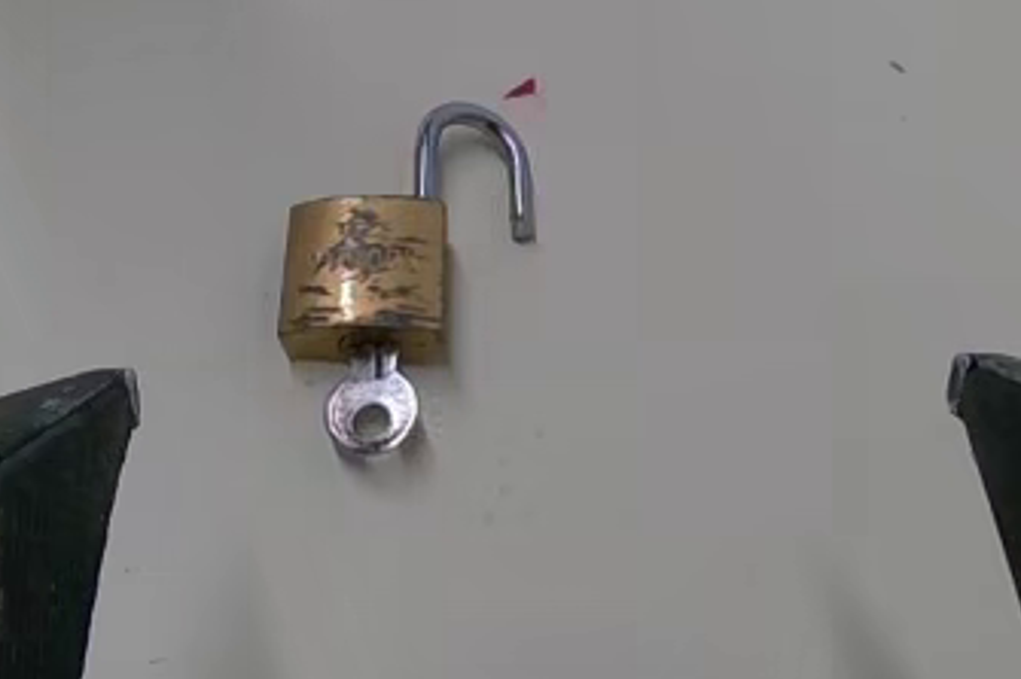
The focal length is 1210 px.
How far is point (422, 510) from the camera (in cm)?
16.5
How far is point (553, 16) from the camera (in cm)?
21.8
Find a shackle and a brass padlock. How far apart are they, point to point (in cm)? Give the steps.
Shackle: pixel (458, 111), depth ≈ 20.1 cm
Brass padlock: pixel (364, 299), depth ≈ 16.9 cm
Offset across the image ≈ 3.4 cm
Depth offset = 20.1 - 16.9 = 3.2 cm
Distance = √(offset across the image² + depth offset²) = √(3.4² + 3.2²) = 4.7 cm
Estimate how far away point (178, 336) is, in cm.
17.6
